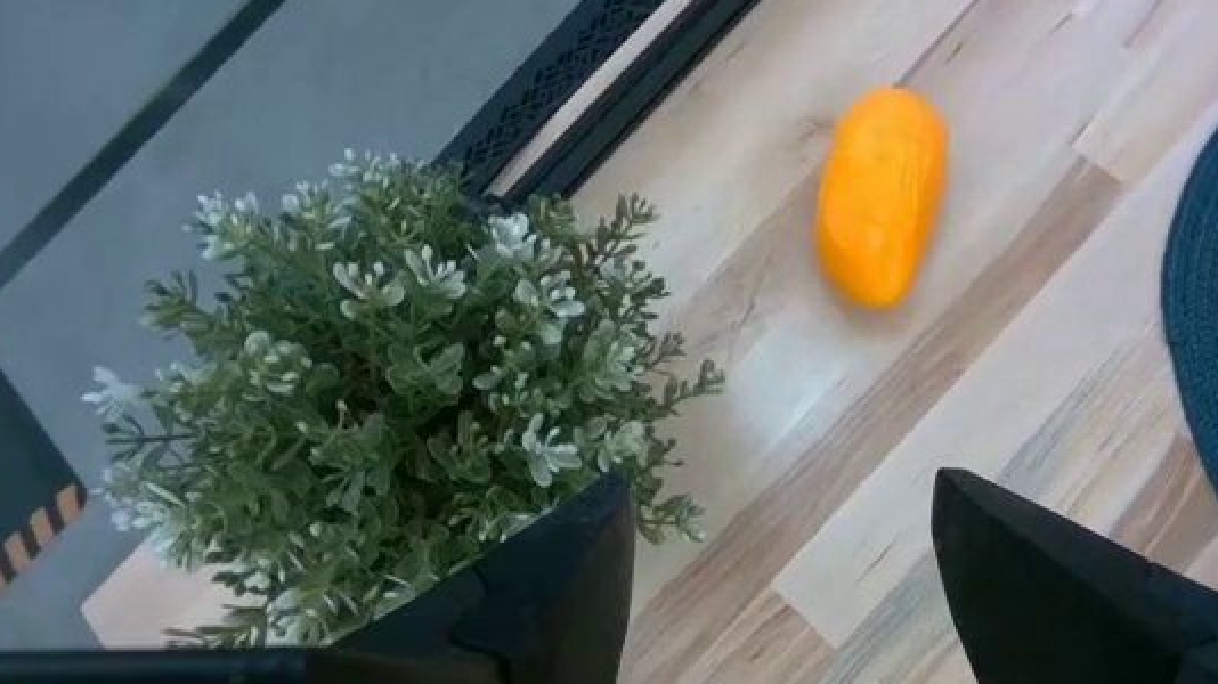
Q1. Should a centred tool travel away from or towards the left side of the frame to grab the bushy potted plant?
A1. towards

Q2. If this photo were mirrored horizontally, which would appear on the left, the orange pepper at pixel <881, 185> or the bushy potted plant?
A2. the orange pepper

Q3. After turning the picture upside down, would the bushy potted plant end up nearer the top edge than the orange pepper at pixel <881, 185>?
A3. yes

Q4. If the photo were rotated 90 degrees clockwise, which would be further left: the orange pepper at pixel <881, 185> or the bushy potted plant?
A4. the bushy potted plant

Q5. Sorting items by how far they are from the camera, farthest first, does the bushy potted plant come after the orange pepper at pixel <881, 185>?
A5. yes

